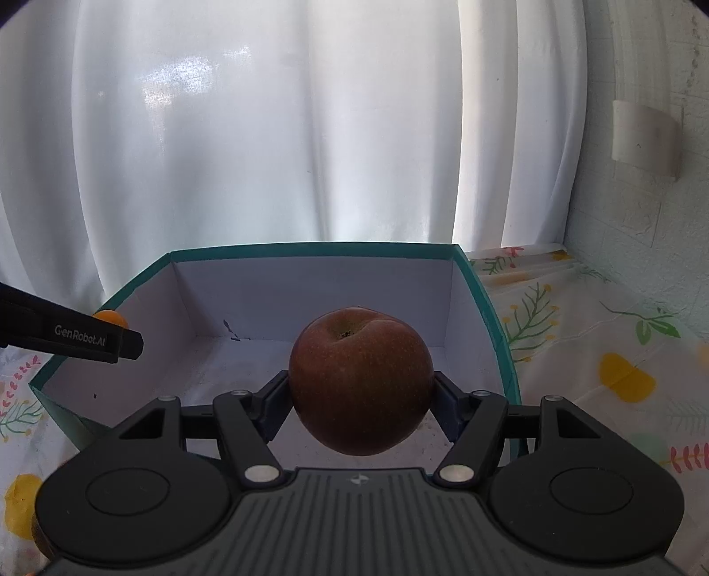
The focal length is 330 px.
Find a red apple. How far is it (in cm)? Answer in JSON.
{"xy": [360, 382], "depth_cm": 10.1}
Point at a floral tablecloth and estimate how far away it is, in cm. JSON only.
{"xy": [597, 355], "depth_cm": 27.6}
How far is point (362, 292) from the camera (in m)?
0.298
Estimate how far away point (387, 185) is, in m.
0.393
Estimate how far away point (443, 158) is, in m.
0.380
